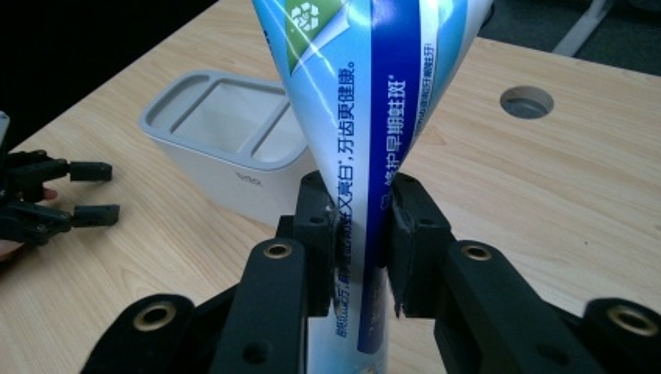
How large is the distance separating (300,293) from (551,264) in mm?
265

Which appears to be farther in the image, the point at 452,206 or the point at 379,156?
the point at 452,206

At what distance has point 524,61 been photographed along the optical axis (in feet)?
1.25

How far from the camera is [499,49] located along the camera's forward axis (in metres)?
0.40

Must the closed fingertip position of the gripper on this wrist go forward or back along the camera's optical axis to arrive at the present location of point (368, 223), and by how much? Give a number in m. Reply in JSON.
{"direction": "back", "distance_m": 0.025}

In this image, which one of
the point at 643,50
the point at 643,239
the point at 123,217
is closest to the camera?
the point at 643,239

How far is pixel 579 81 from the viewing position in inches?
13.74

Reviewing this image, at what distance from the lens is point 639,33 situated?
1.26 m

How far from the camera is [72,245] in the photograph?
14.04 inches

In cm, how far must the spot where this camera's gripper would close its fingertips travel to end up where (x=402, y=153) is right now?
3.7

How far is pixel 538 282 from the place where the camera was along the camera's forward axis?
250 millimetres

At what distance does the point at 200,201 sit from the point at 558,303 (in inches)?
12.92

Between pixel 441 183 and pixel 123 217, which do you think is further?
pixel 123 217

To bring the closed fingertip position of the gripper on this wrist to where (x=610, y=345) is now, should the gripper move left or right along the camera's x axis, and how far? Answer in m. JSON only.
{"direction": "right", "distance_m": 0.036}

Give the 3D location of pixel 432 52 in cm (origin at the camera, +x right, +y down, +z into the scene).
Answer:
(2.1, -2.8, 6.9)

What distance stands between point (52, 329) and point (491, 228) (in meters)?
0.40

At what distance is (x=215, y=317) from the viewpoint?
0.215ft

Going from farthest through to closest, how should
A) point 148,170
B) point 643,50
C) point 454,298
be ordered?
1. point 643,50
2. point 148,170
3. point 454,298

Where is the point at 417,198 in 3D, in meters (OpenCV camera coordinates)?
(0.022, 0.003, 0.086)

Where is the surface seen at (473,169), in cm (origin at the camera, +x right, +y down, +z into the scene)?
(13.3, -1.6, 31.4)

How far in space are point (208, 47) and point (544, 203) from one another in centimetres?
49.9

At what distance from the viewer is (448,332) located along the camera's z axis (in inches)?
2.81

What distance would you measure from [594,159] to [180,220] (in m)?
0.40

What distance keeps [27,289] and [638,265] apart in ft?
1.76

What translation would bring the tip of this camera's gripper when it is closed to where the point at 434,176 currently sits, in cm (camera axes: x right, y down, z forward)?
(8.9, -1.6, 20.5)

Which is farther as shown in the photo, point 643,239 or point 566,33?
point 566,33

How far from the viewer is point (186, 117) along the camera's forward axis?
26.7cm
